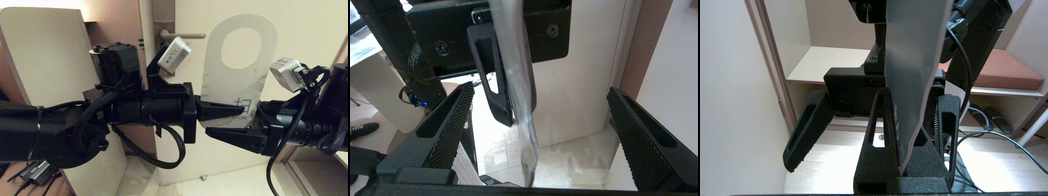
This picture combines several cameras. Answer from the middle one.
### Is the point at <375, 18> located more distant from the camera compared to the point at <552, 137>?
nope

### Now find how far the point at <582, 132> is from the point at <547, 149>. Report lengths in mm. Leave out the unit.
226

### Would you say the point at <387, 87> lies more than 600 millimeters from where the camera is?
yep

### Quick one: depth of the point at <582, 132> in mm? Leave out the unit.
1020

### Quick sanity check: the point at <547, 149> more than 500 millimeters out from the camera?
yep

### Estimate depth: the point at <369, 72>. Report lengths in mm. Leave out the unit.
1017

